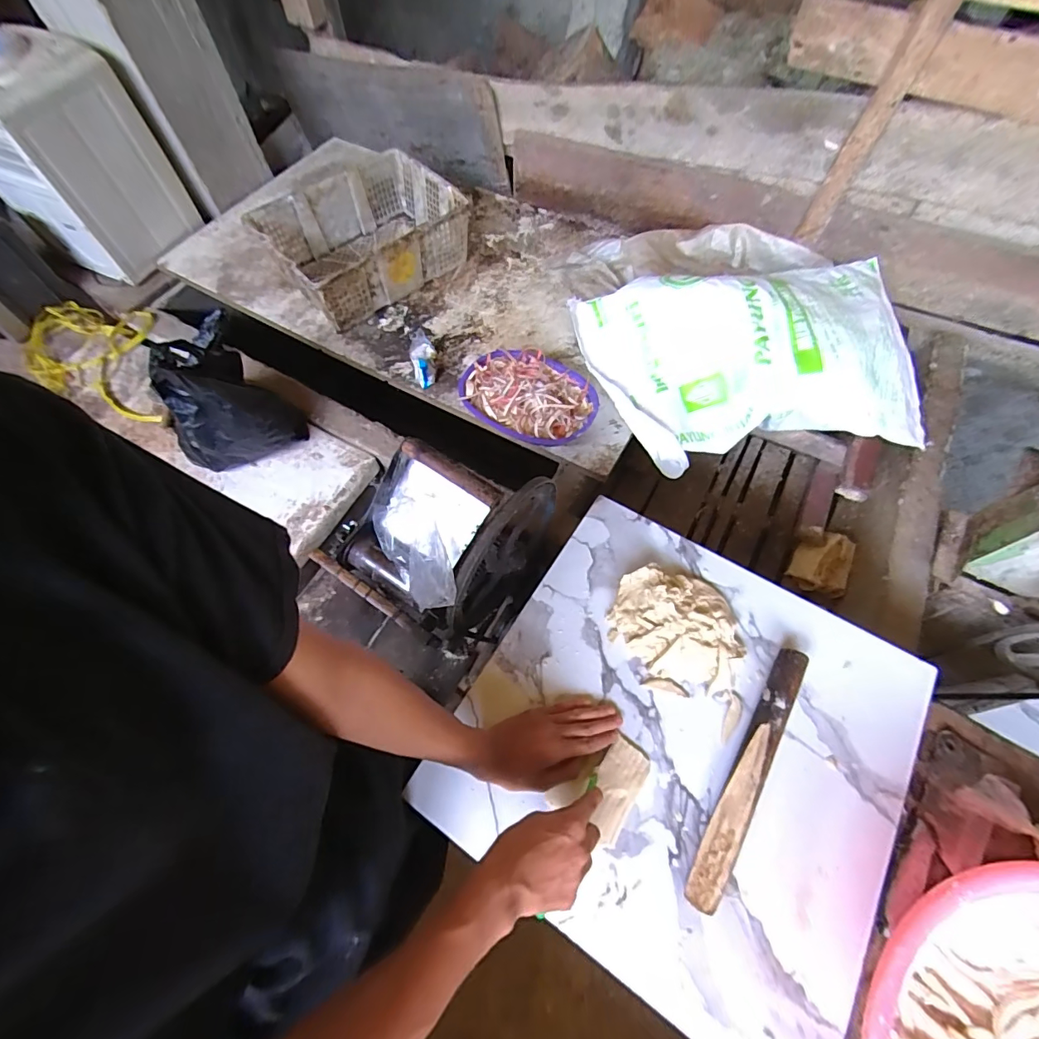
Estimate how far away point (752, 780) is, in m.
0.540
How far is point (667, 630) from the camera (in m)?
0.606
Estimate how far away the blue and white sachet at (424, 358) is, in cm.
111.7
